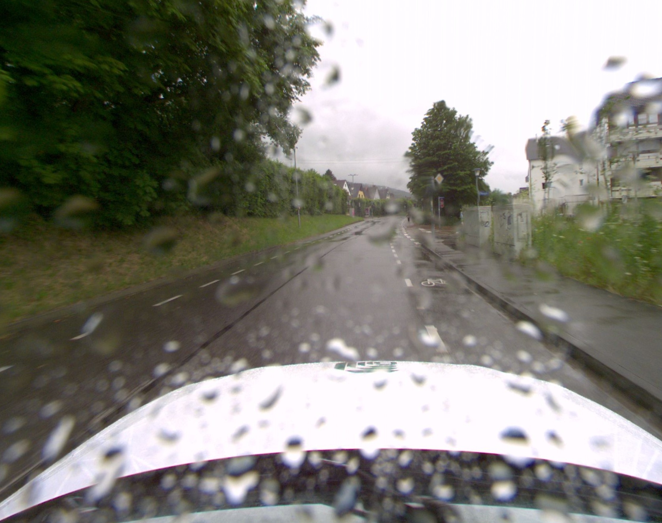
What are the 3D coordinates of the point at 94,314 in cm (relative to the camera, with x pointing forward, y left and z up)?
(836, 475, -102)

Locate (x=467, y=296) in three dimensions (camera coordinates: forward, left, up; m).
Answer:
(6.89, -2.50, -0.62)

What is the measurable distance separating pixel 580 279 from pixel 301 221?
90.7 feet

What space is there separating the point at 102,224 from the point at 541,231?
41.7ft

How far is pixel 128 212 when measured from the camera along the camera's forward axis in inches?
451

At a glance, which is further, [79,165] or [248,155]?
[248,155]

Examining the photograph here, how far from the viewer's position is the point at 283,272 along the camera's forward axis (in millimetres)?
10664

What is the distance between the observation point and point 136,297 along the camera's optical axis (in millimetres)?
9730

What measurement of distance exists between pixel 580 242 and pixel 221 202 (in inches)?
693

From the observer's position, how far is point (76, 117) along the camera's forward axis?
8.98m

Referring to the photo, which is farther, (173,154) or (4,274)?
(173,154)

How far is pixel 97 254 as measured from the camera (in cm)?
1043

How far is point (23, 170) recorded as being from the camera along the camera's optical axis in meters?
8.49

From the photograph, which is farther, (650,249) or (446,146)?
(446,146)

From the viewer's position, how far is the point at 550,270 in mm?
8547

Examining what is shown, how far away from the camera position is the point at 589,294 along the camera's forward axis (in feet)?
19.5

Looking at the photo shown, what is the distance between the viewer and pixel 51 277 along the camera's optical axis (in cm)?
855

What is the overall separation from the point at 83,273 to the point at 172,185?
4.62 meters

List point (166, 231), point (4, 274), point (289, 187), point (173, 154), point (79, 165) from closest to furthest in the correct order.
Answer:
point (4, 274)
point (79, 165)
point (173, 154)
point (166, 231)
point (289, 187)

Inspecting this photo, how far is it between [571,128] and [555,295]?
747 cm

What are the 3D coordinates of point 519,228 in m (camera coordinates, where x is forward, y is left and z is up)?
(10.74, -5.54, 0.96)

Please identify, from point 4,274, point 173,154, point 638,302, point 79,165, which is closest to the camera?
point 638,302

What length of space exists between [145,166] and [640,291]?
13184 millimetres
